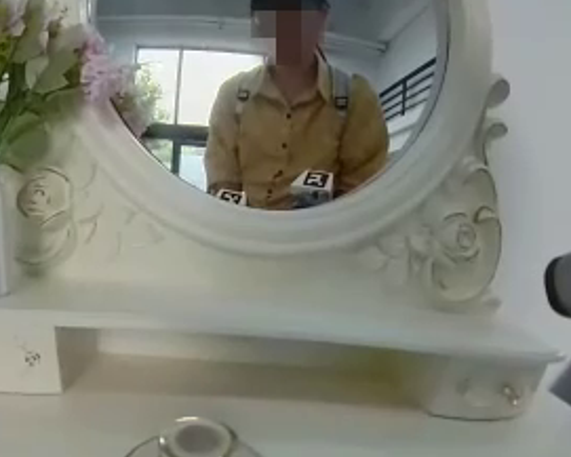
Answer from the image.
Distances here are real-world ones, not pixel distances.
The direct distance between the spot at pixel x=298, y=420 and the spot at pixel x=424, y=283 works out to 0.24 meters.
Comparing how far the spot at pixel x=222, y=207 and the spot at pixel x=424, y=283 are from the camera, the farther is the spot at pixel x=424, y=283.
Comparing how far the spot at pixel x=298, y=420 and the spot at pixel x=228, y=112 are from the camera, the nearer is the spot at pixel x=298, y=420.
